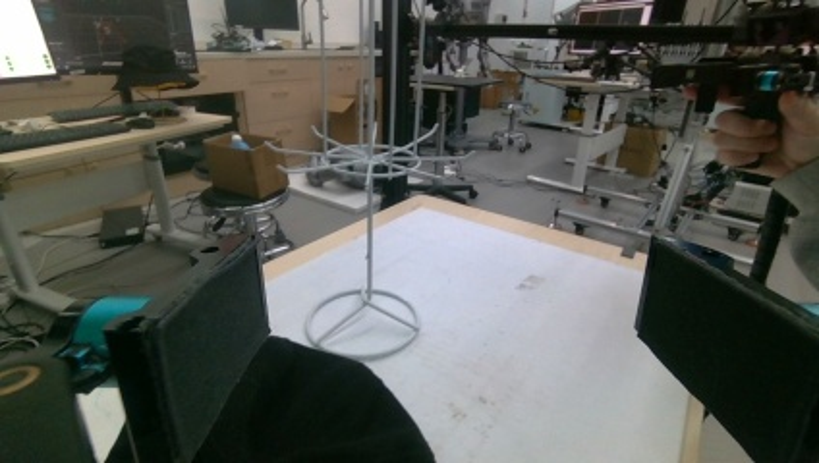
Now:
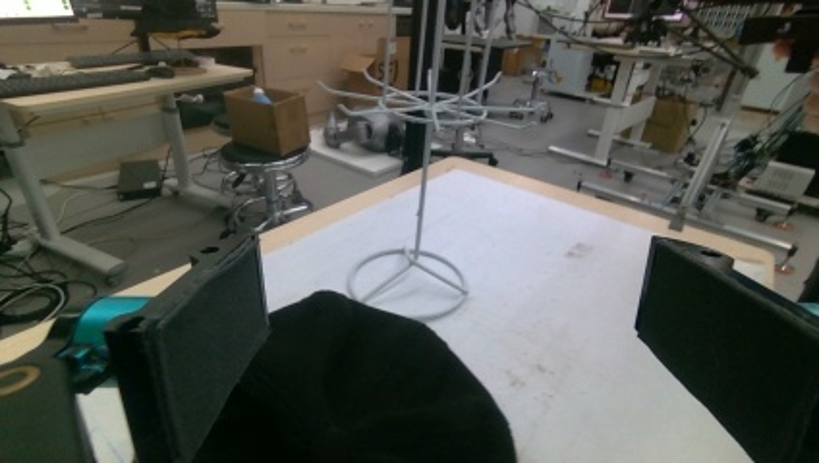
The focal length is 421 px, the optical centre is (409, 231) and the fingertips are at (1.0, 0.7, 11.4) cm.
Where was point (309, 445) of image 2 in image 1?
out of view
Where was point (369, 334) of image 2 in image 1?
[305, 376]
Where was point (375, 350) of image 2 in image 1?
[309, 391]
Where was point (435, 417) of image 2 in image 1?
[357, 452]
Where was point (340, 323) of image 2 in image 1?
[277, 367]
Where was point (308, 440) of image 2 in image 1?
out of view
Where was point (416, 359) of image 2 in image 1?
[347, 397]
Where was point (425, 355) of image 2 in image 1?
[357, 393]
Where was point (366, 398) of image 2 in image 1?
[293, 437]
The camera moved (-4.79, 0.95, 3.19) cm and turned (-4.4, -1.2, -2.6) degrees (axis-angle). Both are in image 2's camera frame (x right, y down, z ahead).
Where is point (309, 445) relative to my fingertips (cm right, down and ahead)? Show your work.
Match in image 1: out of view, so can't triangulate
Estimated depth ≈ 19.4 cm
Right of the camera ≈ -4.7 cm
Down from the camera ≈ 10.0 cm
Offset = (right, down, depth) − fingertips = (-4.7, 10.0, 19.4) − (1.0, 0.7, 11.4) = (-5.7, 9.3, 8.0) cm
Between the fingers? no
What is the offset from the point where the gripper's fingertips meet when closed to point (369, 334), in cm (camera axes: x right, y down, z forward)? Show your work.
Match in image 1: (305, 376)
Lens distortion: small
Corrected for the turn = (305, 376) rotated by (4.4, 1.2, 2.6) degrees = (311, 336)
Shift in x = 311 − 369 = -58 px
Pixels from centre = 311 − 409 = -98 px
Depth = (focal length × move right − pixels from centre × move ahead) / shift = (421 × (-4.79) − (-98) × 3.19) / (-58) = (-2016.59 − (-312.62)) / (-58) = -1703.97 / (-58) = 29.4 cm
Right of the camera = (x − centre x) × depth / focal length = (369 − 409) × 29.4 / 421 = -2.8 cm
Down from the camera = (y − centre y) × depth / focal length = (334 − 231) × 29.4 / 421 = 7.2 cm
Offset = (right, down, depth) − fingertips = (-2.8, 7.2, 29.4) − (1.0, 0.7, 11.4) = (-3.8, 6.5, 18.0) cm
Between the fingers? no
